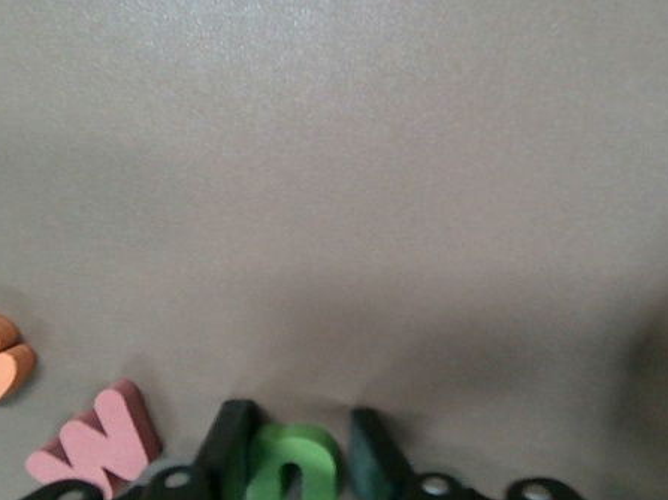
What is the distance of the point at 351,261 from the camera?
151 mm

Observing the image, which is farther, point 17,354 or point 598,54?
point 17,354

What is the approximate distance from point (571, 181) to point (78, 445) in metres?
0.148

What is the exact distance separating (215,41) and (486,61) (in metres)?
0.069

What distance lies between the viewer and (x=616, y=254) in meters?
0.142

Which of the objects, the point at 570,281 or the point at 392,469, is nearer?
the point at 392,469

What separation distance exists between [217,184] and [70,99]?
0.046 meters

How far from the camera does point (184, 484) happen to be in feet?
0.389

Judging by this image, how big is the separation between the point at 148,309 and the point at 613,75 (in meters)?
0.134

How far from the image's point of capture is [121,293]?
0.159m

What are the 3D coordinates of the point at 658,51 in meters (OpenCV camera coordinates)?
(0.078, -0.048, 0.135)

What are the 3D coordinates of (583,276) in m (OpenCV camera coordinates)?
(0.063, 0.007, 0.144)

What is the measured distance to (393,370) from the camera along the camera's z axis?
153mm

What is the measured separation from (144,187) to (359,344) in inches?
2.78

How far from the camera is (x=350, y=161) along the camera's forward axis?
147 millimetres

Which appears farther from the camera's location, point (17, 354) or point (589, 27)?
point (17, 354)

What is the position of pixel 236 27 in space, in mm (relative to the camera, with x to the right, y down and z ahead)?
(-25, -57, 146)

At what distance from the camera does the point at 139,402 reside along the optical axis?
16.1cm

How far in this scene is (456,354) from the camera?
0.151 metres

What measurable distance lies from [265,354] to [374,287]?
1.37 inches

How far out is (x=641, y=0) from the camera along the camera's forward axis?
5.27 inches
